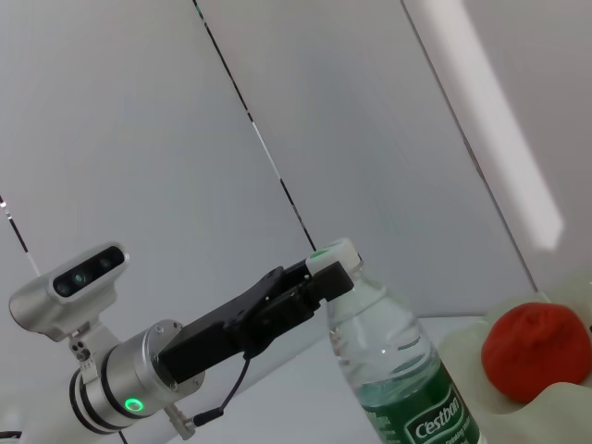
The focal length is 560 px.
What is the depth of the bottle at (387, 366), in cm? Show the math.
Actual span ≈ 5.9 cm
Opposite edges: (351, 388), (431, 341)
Span in pixels = √((431 − 351)² + (388 − 341)²) = 93 px
Depth = focal length × actual span / span in pixels = 560 × 5.9 / 93 = 35.5 cm
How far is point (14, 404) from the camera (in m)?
0.79
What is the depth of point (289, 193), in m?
1.00
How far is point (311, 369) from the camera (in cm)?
82.8
